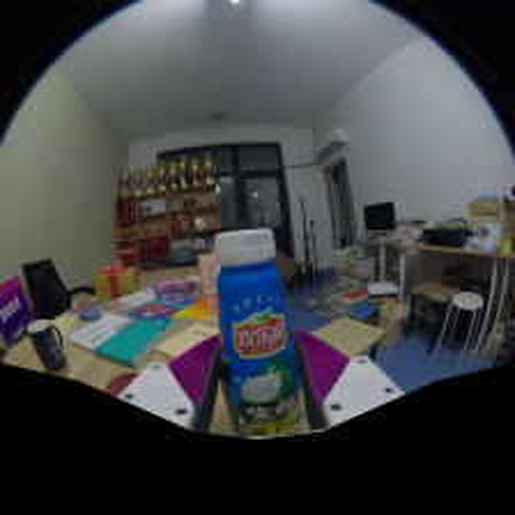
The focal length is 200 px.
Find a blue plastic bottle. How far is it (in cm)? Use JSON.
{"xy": [260, 380], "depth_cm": 10.3}
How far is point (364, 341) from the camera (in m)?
0.730
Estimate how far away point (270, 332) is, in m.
0.106
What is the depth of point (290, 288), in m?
3.567
